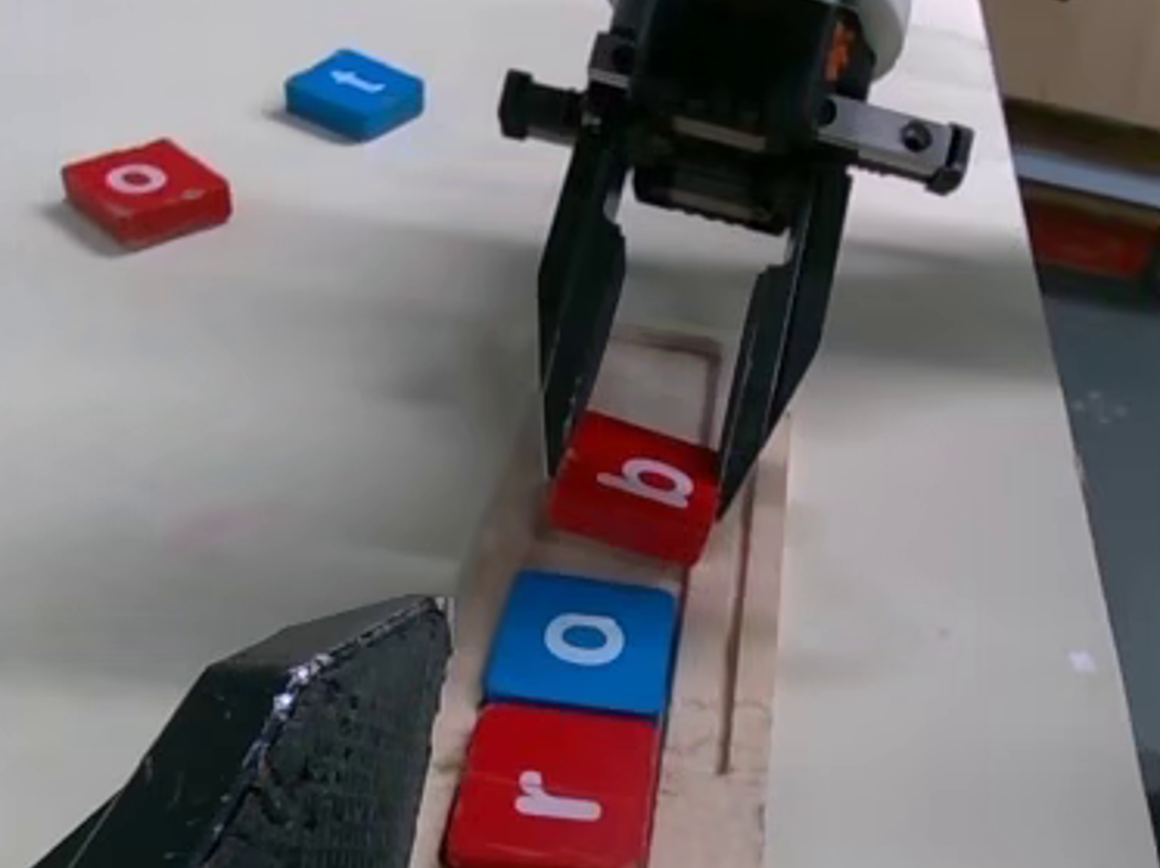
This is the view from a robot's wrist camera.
[request] To grasp the blue block @ (583, 642), what opening width is needed, in millimeters? Just the number.
[reply] 34
[request] Estimate the camera's range to the red block @ (153, 191). [millimeters] Just the number.
[reply] 323
